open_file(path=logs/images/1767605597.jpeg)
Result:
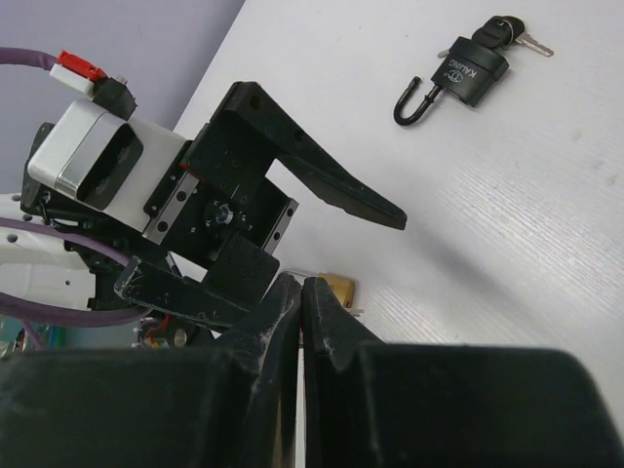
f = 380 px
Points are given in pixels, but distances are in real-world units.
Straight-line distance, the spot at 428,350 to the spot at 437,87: 40.6 cm.
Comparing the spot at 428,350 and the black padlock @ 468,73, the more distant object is the black padlock @ 468,73.
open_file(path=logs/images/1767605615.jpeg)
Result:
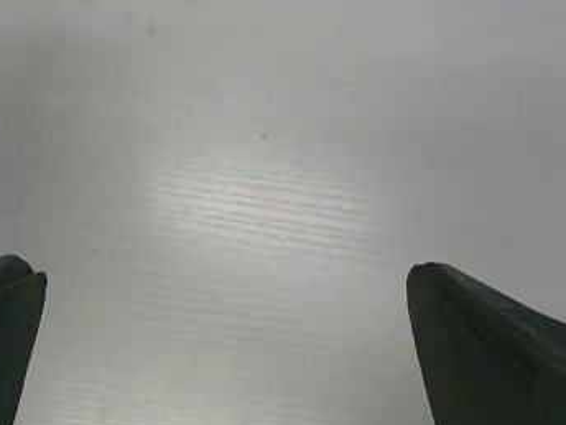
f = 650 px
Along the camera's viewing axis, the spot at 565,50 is 34.0 cm out.
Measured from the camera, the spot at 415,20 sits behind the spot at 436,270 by 21.6 cm.
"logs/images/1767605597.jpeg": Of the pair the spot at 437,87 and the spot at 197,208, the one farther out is the spot at 437,87.
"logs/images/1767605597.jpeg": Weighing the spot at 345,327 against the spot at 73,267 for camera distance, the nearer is the spot at 345,327.
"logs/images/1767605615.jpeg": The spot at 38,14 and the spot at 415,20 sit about 22.6 cm from each other.
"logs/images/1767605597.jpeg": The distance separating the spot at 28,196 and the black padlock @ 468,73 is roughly 36.8 cm.
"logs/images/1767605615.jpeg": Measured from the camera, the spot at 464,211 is 33.8 cm away.
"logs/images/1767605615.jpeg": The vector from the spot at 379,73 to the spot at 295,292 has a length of 12.6 cm.
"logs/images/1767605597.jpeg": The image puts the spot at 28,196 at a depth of 23.1 cm.
